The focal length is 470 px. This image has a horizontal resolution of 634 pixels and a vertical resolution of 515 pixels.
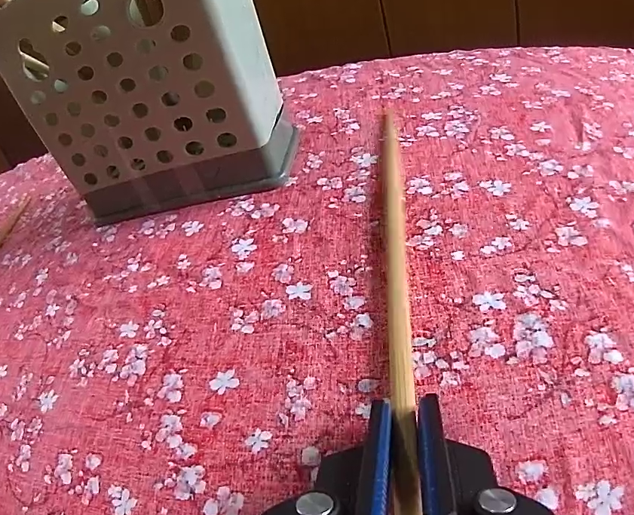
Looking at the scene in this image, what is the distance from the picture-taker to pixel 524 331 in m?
0.133

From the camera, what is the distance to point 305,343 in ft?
0.510

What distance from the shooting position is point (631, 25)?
3.432ft

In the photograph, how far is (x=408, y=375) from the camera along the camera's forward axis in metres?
0.130

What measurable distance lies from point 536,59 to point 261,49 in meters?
0.185

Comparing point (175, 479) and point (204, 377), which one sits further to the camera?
point (204, 377)

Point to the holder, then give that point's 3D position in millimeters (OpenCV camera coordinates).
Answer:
(142, 109), at (-85, -70, 204)

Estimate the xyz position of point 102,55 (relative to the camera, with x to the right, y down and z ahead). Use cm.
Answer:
(-10.1, -9.1, 18.2)

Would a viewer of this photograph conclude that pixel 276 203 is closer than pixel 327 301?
No

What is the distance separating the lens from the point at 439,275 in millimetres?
160

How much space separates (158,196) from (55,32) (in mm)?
106

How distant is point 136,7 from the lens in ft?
0.544

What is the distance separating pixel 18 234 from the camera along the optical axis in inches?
11.91

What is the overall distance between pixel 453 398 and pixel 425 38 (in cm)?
130.3

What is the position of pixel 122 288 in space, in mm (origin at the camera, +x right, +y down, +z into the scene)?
(-94, 13, 209)

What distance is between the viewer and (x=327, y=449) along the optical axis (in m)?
0.126

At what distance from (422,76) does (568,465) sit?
0.250 m

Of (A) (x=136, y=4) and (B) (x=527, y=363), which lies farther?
(A) (x=136, y=4)
